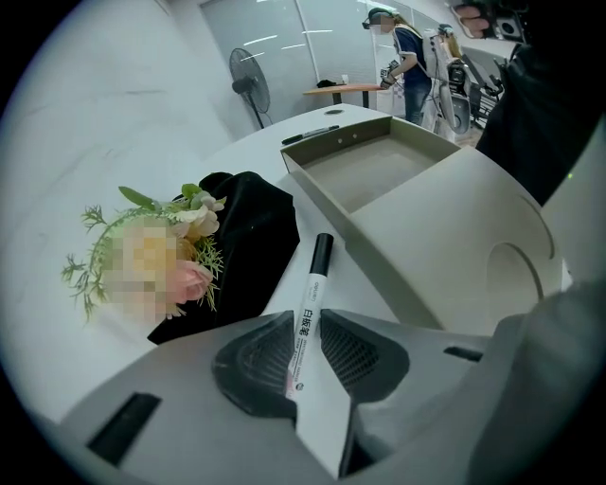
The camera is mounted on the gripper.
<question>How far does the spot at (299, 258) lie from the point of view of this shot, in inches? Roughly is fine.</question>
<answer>Around 6 inches</answer>
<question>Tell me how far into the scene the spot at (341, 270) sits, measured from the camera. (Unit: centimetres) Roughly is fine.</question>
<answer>Around 12 centimetres</answer>
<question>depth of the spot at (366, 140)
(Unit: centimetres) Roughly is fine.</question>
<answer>Around 23 centimetres</answer>
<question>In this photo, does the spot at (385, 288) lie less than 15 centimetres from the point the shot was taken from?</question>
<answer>Yes</answer>
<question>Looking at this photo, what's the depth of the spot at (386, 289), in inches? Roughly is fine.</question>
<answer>Around 4 inches</answer>
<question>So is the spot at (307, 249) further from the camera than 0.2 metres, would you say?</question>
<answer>No</answer>
